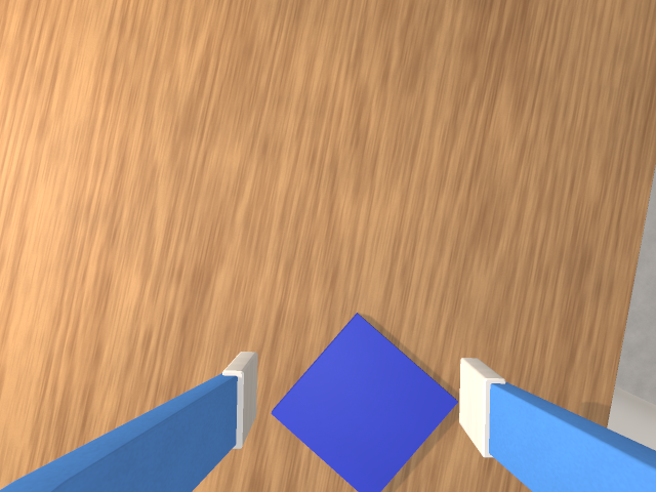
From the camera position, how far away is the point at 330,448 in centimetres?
19.9

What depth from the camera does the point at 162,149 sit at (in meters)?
0.210

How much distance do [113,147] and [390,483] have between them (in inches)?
11.14

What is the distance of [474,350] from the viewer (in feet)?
0.670

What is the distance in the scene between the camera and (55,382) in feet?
0.681

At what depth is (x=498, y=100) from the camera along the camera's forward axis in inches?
8.18

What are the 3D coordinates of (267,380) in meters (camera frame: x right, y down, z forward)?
(-0.039, 0.087, 0.206)

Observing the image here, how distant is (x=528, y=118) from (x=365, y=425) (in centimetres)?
22.3

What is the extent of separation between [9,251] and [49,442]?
12.7cm

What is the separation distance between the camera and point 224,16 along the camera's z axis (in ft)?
0.695

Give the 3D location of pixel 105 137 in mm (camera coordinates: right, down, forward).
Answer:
(-148, -72, 211)

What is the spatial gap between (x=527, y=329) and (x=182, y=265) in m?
0.226

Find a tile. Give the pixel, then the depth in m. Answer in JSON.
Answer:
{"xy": [364, 407], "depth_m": 0.200}

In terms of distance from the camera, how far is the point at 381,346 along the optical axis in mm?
200

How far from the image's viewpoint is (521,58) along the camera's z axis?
0.683 ft
